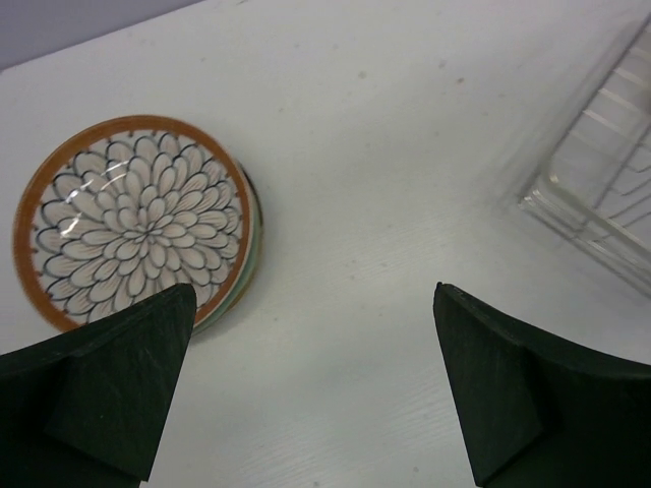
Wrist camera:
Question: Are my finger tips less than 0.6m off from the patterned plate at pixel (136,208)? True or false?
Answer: True

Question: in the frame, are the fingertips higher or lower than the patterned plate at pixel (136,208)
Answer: Lower

